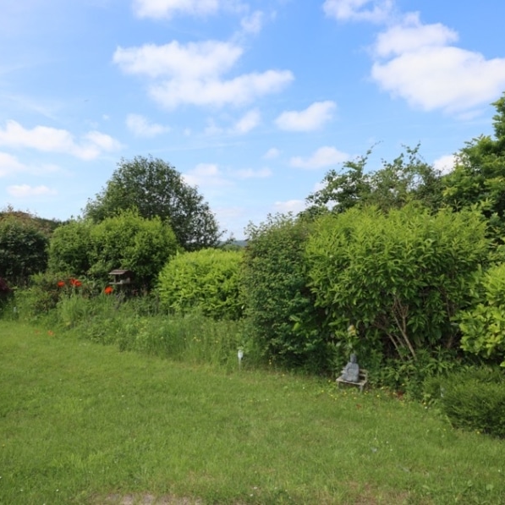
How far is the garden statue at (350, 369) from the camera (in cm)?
514.5
